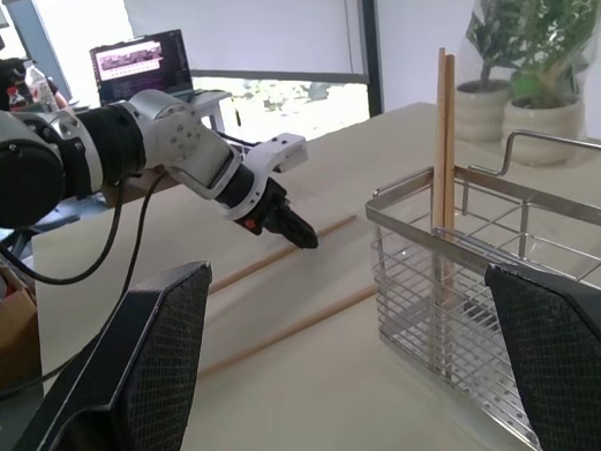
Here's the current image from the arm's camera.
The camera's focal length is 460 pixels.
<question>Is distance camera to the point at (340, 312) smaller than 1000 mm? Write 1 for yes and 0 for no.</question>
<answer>1</answer>
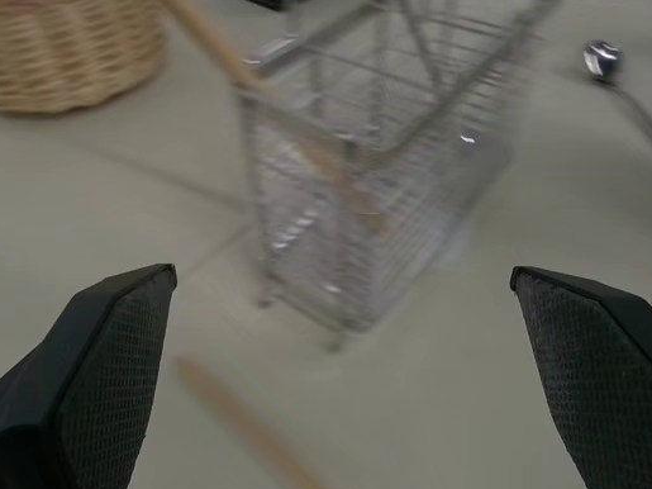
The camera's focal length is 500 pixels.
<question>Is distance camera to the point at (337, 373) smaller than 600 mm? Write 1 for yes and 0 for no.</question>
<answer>1</answer>
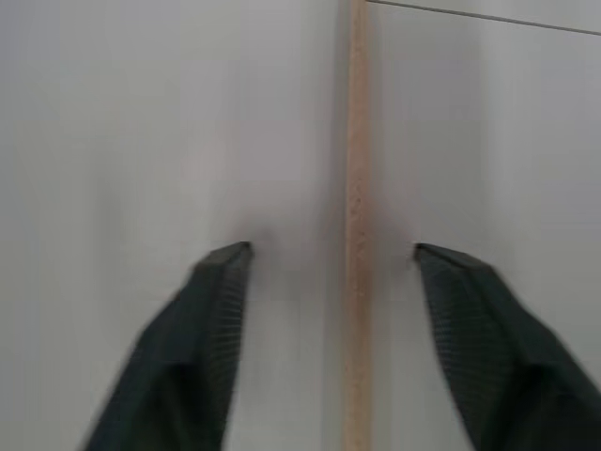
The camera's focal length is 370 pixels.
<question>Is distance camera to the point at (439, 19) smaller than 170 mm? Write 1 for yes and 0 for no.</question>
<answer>1</answer>
